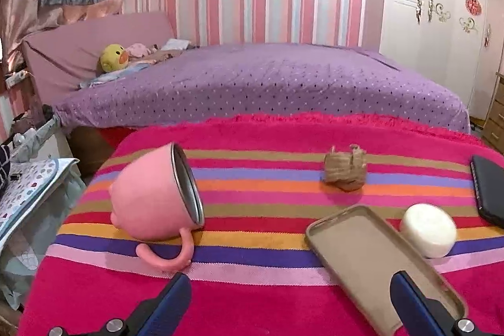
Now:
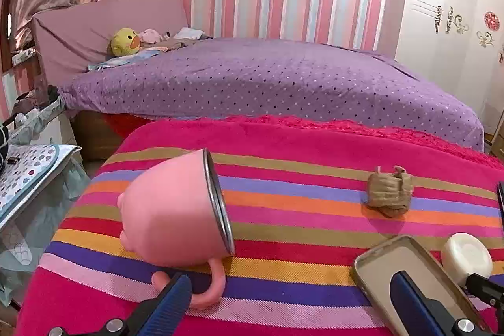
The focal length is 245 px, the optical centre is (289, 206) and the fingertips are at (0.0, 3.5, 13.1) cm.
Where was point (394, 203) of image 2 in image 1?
[346, 176]
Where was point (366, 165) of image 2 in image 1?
[326, 148]
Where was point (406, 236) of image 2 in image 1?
[360, 206]
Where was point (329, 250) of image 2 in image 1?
[287, 221]
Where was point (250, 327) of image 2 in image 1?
[214, 285]
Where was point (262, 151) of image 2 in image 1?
[232, 145]
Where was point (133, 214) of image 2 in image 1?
[120, 201]
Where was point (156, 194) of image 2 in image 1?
[136, 182]
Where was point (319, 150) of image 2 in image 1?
[283, 140]
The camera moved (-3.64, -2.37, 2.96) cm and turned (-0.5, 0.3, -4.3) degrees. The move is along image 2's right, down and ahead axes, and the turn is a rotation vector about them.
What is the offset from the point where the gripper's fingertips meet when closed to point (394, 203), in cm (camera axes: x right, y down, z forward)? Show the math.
Match in image 1: (346, 176)
Lens distortion: too large to triangulate
Depth ~ 20.7 cm
Right of the camera ~ 9.5 cm
Down from the camera ~ -0.3 cm
From the fingertips = (right, down, depth) - fingertips = (9.5, -0.3, 20.7) - (0.0, 3.5, 13.1) = (9.5, -3.8, 7.6) cm
Between the fingers? no
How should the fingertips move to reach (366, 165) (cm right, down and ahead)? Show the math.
Match in image 1: (326, 148)
Lens distortion: small
Without the rotation = (326, 148) rotated by (0.5, -0.3, 4.3) degrees = (329, 149)
Parallax in x = 329 - 366 = -37 px
Pixels from centre = 329 - 289 = 40 px
Depth = (focal length * move right - pixels from centre * move ahead) / parallax = (245 * (-3.64) - 40 * 2.96) / (-37) = (-891.8 - 118.4) / (-37) = -1010.2 / (-37) = 27.3 cm
Right of the camera ~ 9.1 cm
Down from the camera ~ -4.8 cm
From the fingertips = (right, down, depth) - fingertips = (9.1, -4.8, 27.3) - (0.0, 3.5, 13.1) = (9.1, -8.3, 14.2) cm
Between the fingers? no
